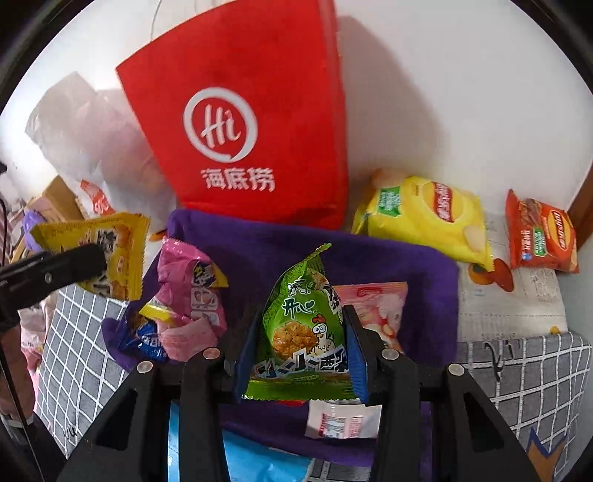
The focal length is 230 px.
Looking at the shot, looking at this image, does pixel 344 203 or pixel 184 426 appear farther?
pixel 344 203

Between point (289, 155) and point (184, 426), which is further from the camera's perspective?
point (289, 155)

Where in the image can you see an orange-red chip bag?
(541, 233)

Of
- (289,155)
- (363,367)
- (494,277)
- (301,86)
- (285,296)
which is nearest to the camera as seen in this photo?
(363,367)

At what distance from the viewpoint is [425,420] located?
123mm

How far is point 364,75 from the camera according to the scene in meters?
0.195

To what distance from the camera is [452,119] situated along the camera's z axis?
202 millimetres

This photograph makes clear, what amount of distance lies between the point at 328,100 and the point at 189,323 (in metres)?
0.221

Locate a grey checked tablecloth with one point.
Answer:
(526, 375)

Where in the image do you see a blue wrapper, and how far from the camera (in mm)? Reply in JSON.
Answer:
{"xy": [146, 339], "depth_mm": 192}

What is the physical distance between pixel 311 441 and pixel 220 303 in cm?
15.1

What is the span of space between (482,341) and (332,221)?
0.214m

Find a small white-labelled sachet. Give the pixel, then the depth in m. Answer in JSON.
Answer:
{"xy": [342, 421], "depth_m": 0.135}

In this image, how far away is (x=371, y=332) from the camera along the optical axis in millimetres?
92

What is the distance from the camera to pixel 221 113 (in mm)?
172

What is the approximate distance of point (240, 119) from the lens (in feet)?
0.573

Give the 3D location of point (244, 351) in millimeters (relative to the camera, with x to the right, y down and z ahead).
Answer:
(-22, 38, 80)

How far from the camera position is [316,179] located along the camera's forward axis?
208 millimetres

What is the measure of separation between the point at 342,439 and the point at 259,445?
0.214 feet

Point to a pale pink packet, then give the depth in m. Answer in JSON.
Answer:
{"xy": [377, 307], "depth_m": 0.173}

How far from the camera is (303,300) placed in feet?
0.336

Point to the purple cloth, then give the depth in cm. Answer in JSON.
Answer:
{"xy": [418, 281], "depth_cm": 20.7}

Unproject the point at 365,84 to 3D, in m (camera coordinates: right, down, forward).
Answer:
(0.074, -0.194, 0.204)
